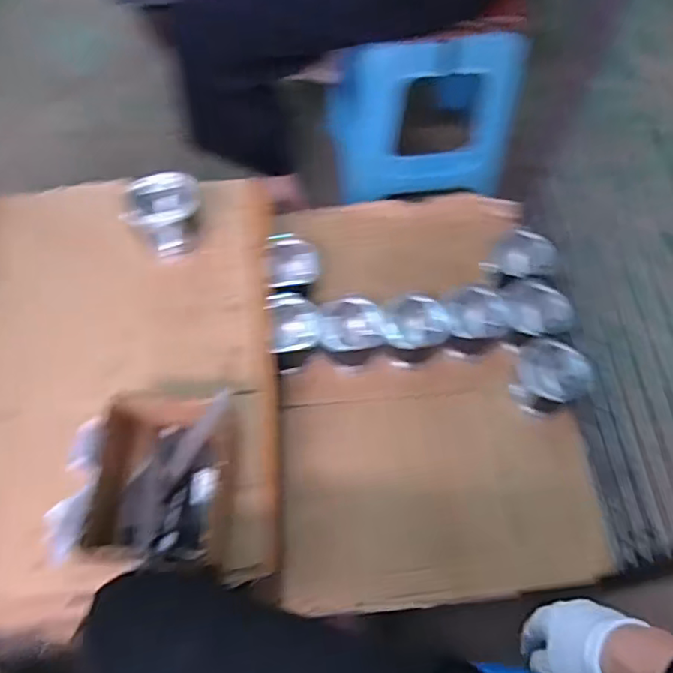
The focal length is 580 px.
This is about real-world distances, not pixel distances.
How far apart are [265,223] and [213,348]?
253mm

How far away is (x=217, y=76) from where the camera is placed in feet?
3.842

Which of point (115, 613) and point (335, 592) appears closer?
point (115, 613)

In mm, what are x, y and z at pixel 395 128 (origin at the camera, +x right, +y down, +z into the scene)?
(114, -404, 1130)

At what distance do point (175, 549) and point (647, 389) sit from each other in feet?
1.943

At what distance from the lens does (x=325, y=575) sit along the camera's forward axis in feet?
2.743

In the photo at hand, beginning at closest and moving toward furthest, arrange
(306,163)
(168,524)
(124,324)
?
(168,524), (124,324), (306,163)

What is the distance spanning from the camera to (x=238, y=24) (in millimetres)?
1106

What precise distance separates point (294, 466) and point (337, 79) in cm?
73.5

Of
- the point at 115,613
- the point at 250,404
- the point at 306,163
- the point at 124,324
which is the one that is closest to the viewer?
the point at 115,613

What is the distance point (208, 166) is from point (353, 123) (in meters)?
0.349

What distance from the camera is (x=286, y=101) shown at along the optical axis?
1191 mm

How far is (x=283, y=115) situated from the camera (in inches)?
47.56

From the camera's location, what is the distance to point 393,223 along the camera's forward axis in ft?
3.488

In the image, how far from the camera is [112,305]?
0.895 metres

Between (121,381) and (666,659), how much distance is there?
72.4 centimetres

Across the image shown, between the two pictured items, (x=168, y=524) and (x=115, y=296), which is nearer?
(x=168, y=524)

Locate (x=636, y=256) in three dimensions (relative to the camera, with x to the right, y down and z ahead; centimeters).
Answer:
(71.1, -18.8, 136.5)

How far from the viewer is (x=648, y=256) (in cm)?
135.2

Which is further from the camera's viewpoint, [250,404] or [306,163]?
[306,163]

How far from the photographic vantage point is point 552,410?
923mm

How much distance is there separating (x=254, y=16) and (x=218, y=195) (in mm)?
422

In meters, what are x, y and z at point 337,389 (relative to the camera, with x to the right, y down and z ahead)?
(0.002, 0.084, 0.935)
